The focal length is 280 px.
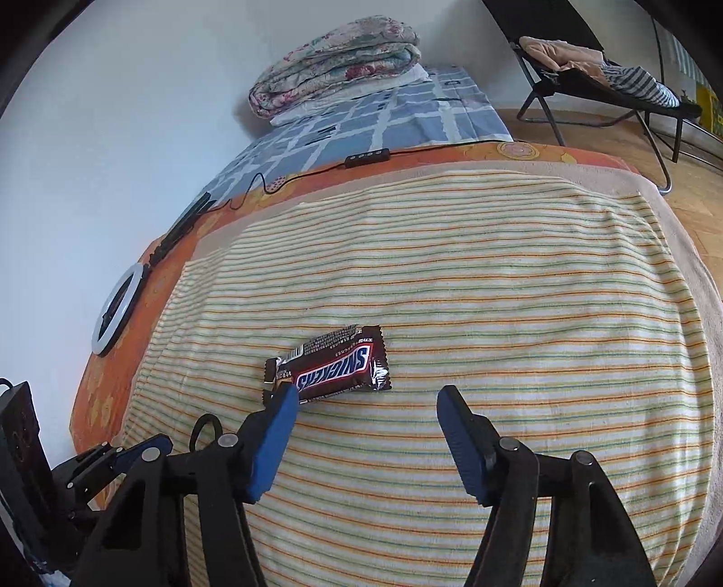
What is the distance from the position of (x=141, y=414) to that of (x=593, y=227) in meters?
0.486

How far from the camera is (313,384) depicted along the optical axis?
165 mm

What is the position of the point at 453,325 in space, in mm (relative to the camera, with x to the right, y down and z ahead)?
(56, 7, 167)

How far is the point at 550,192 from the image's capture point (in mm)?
193

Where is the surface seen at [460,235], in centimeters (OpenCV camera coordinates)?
(7.5, -6.2, 20.3)

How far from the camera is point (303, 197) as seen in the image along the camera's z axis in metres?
0.324

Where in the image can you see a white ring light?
(119,307)

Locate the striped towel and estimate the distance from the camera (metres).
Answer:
(520, 289), 0.162 metres

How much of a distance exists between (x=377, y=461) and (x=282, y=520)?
75mm

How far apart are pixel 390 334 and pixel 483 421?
4.01 inches

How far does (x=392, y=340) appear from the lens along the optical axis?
17.7 centimetres

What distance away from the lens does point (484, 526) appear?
10.0 centimetres

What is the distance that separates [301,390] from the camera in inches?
6.53

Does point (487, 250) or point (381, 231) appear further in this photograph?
point (381, 231)

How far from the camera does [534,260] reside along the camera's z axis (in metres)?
0.168

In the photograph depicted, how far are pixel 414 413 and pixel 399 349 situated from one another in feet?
0.139

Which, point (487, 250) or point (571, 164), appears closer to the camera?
point (487, 250)

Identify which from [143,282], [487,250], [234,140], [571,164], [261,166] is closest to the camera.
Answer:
[487,250]

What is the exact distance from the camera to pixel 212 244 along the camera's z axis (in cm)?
36.3
